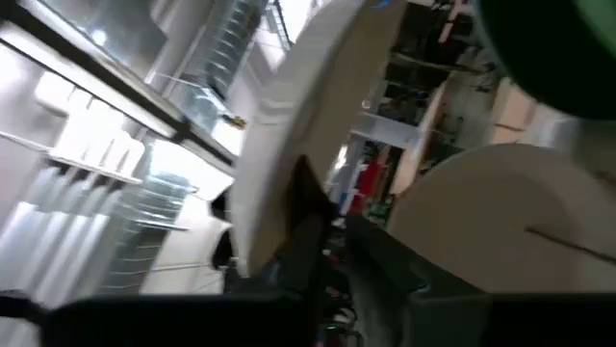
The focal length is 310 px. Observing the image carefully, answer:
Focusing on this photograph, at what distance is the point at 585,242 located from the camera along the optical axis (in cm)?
29.1

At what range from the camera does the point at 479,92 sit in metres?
4.052

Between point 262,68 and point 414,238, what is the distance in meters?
4.185

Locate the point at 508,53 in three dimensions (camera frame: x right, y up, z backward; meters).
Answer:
(0.164, 0.096, -0.251)

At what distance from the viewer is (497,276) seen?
300mm

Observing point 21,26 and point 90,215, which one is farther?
point 90,215

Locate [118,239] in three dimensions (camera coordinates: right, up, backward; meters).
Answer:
(-1.407, -0.508, -2.322)

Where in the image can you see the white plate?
(288,145)

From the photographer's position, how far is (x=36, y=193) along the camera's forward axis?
1.627 m

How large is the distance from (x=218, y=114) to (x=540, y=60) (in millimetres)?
3070

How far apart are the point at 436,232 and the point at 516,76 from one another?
0.147 meters

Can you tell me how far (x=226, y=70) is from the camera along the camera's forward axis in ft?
9.609

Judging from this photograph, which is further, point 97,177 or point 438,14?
point 438,14

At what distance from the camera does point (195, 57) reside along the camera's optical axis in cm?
280.0

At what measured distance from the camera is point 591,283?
291 mm

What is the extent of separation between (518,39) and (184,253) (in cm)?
375.1

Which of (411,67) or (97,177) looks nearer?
(97,177)

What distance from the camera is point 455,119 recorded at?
4403 millimetres
